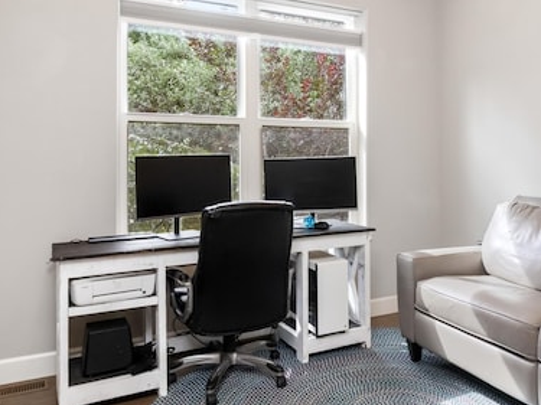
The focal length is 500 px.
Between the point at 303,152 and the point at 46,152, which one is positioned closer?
the point at 46,152

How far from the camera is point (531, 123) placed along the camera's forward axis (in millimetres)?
3154

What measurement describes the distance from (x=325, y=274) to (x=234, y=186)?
0.89 meters

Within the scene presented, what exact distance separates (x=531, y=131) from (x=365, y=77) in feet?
4.10

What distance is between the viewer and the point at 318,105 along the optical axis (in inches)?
146

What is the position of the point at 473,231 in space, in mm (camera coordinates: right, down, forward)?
(1551, 219, 3658)

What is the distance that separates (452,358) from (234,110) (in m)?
2.08

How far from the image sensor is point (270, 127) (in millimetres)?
3526

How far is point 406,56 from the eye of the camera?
3819 mm

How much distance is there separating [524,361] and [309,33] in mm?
2525

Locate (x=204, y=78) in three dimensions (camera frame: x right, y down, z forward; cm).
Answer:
(-43, -83, 335)

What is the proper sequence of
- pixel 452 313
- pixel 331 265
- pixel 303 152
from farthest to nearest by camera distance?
pixel 303 152
pixel 331 265
pixel 452 313

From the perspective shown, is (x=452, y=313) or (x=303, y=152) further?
(x=303, y=152)

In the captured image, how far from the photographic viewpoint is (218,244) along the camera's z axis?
7.95ft

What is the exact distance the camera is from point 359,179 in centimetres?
376

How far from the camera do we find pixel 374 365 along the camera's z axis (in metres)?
2.92

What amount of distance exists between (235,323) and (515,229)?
169cm

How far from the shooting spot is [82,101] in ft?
9.74

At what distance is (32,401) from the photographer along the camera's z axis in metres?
2.68

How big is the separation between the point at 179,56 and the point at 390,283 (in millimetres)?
2287

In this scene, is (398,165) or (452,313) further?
(398,165)

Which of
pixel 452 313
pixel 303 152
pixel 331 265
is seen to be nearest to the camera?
pixel 452 313

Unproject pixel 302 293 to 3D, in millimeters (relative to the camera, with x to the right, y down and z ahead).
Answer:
(199, 542, 3002)
